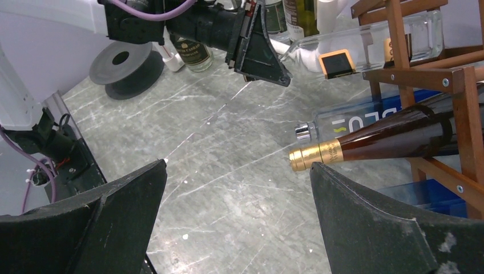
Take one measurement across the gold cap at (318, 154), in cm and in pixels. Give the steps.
Actual size ≈ 6.2 cm
Edges: (290, 161), (341, 149)
Apparent size = √((341 - 290)² + (161 - 149)²) = 52 px
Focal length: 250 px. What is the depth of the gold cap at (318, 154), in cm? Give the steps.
Distance = focal length · actual size / apparent size = 250 · 6.2 / 52 = 29.8 cm
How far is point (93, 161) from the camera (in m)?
0.599
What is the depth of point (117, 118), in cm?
66.3
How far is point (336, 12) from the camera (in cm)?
42.5
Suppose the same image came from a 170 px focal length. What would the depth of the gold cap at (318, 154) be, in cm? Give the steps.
Distance = focal length · actual size / apparent size = 170 · 6.2 / 52 = 20.3 cm
